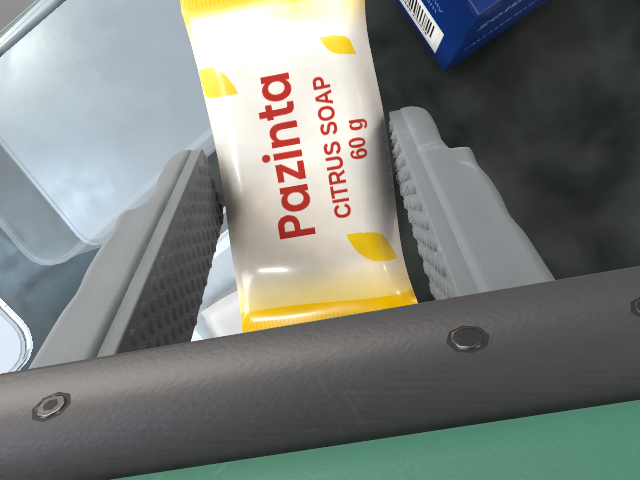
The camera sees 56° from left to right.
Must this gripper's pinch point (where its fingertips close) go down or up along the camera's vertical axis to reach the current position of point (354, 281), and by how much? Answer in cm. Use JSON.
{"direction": "down", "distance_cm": 3.5}

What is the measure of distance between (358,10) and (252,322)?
0.324 feet

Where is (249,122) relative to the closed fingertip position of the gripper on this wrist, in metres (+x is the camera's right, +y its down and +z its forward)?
(-0.015, -0.011, -0.012)

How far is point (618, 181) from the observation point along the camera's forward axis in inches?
12.80

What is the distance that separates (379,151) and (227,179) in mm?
45

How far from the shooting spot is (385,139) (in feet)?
0.576

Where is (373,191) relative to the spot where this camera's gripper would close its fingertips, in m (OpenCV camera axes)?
(0.020, 0.009, -0.014)

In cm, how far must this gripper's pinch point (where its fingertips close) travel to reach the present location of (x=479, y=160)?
17.4

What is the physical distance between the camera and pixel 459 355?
0.067 meters

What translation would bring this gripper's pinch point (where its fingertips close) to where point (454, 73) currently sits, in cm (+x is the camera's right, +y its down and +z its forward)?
(7.9, -6.8, 14.3)

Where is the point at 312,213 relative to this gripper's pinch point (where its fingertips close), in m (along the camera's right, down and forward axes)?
(0.003, 0.015, -0.012)

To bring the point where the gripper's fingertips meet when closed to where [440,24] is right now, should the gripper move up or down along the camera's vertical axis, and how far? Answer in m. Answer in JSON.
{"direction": "up", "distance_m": 0.077}

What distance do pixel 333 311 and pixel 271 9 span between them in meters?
0.091

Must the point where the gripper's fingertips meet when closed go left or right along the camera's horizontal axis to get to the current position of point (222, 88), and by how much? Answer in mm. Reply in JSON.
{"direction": "left", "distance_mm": 23}

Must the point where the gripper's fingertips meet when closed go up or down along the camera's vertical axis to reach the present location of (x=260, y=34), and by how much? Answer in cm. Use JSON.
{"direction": "up", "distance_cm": 3.6}

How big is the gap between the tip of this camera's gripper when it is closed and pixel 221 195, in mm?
167

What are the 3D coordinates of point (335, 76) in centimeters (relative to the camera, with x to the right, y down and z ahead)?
(0.4, -4.6, 16.8)

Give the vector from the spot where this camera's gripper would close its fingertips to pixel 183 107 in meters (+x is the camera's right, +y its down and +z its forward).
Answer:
(-0.072, -0.053, 0.157)

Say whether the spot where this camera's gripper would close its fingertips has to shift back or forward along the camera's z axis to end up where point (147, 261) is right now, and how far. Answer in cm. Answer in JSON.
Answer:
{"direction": "back", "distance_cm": 6.0}

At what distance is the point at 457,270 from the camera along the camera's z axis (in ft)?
0.329
